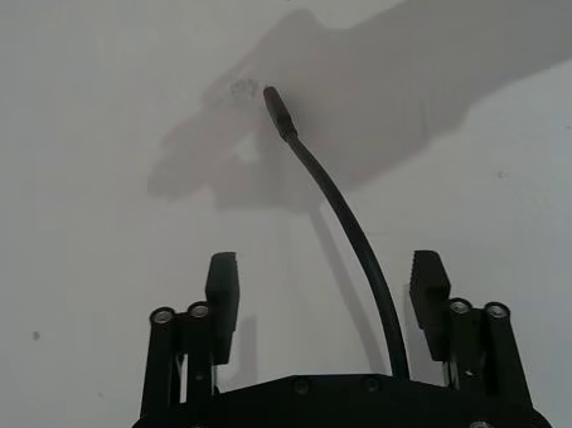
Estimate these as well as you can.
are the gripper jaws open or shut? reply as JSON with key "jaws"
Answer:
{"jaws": "open"}
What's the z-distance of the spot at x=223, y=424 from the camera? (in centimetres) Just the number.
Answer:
11
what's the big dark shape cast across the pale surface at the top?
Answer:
a shadow
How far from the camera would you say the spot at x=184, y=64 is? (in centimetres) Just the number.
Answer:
28
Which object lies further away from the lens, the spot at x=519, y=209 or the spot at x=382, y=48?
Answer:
spot at x=382, y=48
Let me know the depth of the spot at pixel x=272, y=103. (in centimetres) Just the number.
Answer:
23
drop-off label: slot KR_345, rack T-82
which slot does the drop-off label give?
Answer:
KR_345
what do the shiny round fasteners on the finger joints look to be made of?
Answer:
They look to be made of metal.
